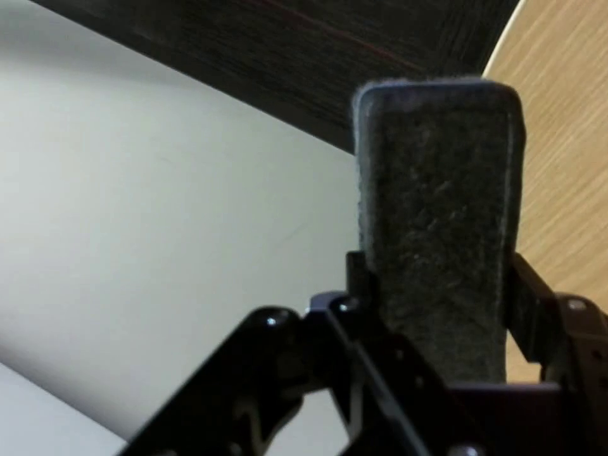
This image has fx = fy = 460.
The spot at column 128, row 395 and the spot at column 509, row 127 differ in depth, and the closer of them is the spot at column 509, row 127.
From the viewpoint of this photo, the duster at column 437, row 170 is 0.13 m away.
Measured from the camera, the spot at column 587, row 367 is 0.09 m away.
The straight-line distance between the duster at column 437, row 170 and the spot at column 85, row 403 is 0.44 m.
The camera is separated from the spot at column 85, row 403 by 0.45 m.
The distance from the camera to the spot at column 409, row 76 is 0.99 m.
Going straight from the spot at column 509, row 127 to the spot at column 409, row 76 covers 0.92 m.
